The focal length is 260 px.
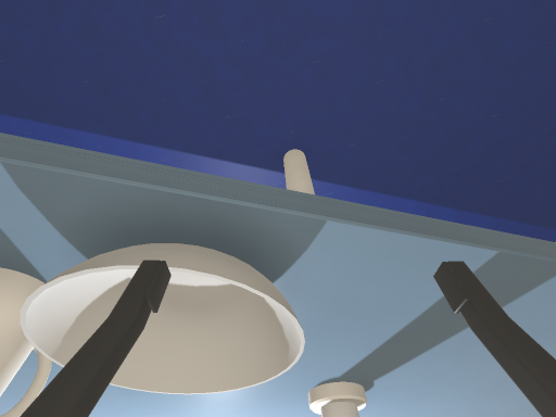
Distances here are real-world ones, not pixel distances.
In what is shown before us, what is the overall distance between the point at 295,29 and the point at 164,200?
820 millimetres

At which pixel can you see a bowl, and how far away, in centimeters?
(186,328), 25.5 centimeters

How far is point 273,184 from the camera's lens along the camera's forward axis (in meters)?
1.118

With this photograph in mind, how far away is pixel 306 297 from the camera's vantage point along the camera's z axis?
0.811 ft

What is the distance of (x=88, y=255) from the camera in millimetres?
202

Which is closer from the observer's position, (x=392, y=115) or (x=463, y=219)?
(x=392, y=115)

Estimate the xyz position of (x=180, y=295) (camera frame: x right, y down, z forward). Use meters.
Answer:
(-0.088, 0.079, 0.233)

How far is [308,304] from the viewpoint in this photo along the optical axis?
0.255m

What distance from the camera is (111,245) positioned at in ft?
0.645

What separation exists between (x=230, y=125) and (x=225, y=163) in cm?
16.1

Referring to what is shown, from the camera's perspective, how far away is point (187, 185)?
17.5cm

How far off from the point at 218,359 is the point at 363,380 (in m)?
0.256

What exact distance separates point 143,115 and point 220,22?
0.412m

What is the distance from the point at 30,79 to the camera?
0.840 metres

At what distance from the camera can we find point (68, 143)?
977 mm

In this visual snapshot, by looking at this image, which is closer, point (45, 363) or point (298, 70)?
point (45, 363)

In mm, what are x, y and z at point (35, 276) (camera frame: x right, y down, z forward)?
(-203, 57, 216)

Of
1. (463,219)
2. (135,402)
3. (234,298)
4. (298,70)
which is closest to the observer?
(234,298)
